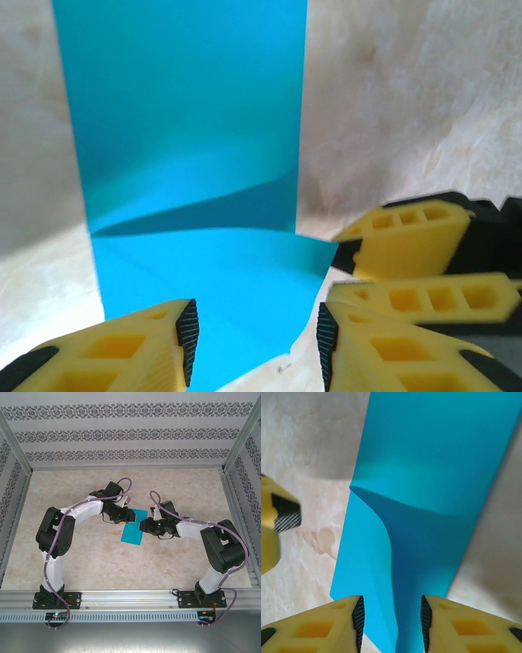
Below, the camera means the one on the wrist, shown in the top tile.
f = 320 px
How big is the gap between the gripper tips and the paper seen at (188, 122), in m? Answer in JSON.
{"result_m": 0.077}

